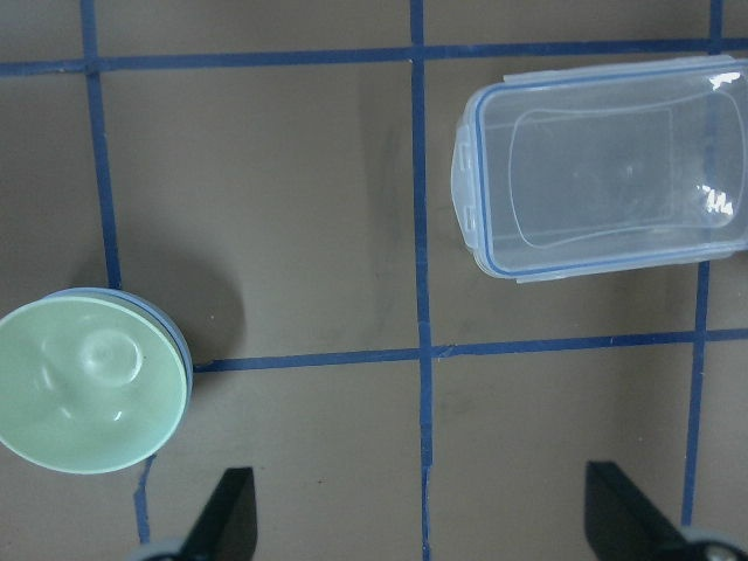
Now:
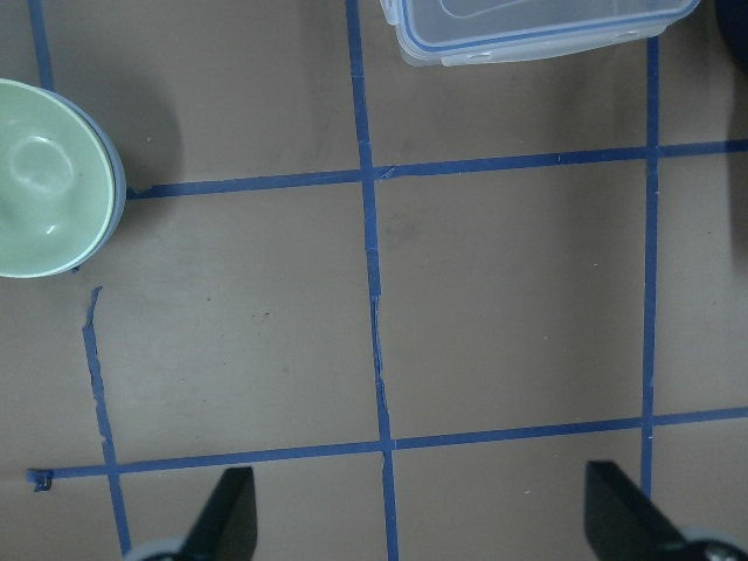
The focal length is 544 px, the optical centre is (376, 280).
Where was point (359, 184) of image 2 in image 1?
[417, 361]
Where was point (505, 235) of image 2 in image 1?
[556, 411]
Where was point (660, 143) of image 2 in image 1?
[708, 328]
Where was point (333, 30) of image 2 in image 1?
[399, 219]
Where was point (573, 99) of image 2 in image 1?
[627, 287]
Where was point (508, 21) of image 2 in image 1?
[584, 249]
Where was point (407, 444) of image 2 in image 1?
out of view
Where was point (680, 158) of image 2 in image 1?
[725, 342]
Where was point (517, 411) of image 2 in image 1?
out of view
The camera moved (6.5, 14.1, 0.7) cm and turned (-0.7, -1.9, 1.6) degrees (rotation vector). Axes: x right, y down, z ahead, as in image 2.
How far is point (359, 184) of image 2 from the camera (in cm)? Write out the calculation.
Same point in image 1: (417, 361)
Lens distortion: small
With the camera's turn undone = (417, 361) rotated by (0.7, 1.9, -1.6) degrees = (437, 353)
Shift in y = 353 - 184 = 169 px
Pixels from centre = 353 - 280 = 73 px
Depth = (focal length · move down - pixels from centre · move ahead) / shift = (544 · 14.1 - 73 · 0.7) / 169 = (7670.4 - 51.1) / 169 = 7619.3 / 169 = 45.1 cm
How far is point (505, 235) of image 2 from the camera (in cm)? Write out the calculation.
Same point in image 1: (556, 411)
Lens distortion: small
With the camera's turn undone = (556, 411) rotated by (0.7, 1.9, -1.6) degrees = (579, 400)
Shift in y = 400 - 235 = 165 px
Pixels from centre = 400 - 280 = 120 px
Depth = (focal length · move down - pixels from centre · move ahead) / shift = (544 · 14.1 - 120 · 0.7) / 165 = (7670.4 - 84) / 165 = 7586.4 / 165 = 46.0 cm
